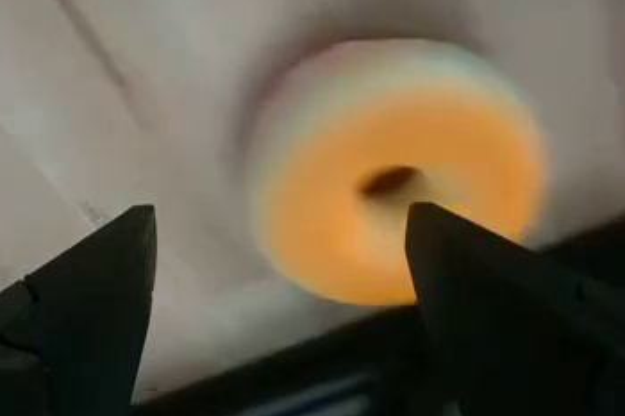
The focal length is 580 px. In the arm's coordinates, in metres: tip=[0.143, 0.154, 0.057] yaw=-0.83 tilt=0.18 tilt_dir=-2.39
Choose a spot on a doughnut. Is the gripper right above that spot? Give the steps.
Doughnut: pixel (397, 191)
Spot straight below the gripper: (280, 117)
Error right in the image ~ 0.032 m
Error up in the image ~ -0.021 m
Image right, in the arm's axes = (cos(yaw), sin(yaw)) = (cos(-0.83), sin(-0.83)) = (0.675, -0.738)
Image up, in the arm's axes = (-sin(yaw), cos(yaw)) = (0.738, 0.675)
Move = error right * image right + error up * image up = 0.032 * (0.675, -0.738) + (-0.021) * (0.738, 0.675) = (0.006, -0.038) m
Goal = tip + move = (0.143, 0.154) + (0.006, -0.038) = (0.149, 0.116) m
Length of the move = sqrt(0.006**2 + (-0.038)**2) = 0.038 m
Lined up (within 0.02 m)? 0.038 >= 0.02, so no
